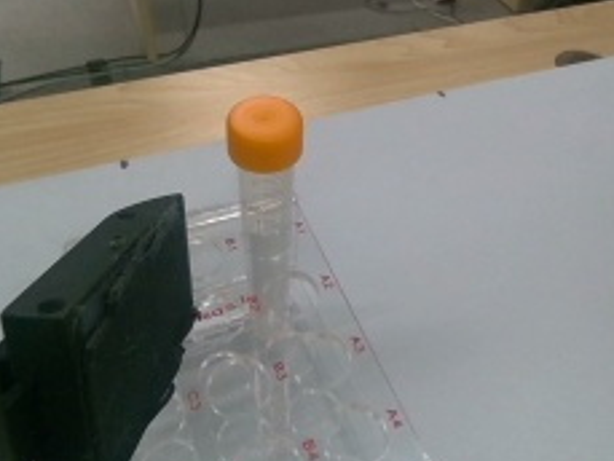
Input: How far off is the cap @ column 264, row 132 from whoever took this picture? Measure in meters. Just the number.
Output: 0.153
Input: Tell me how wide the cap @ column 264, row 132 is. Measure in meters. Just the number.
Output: 0.021
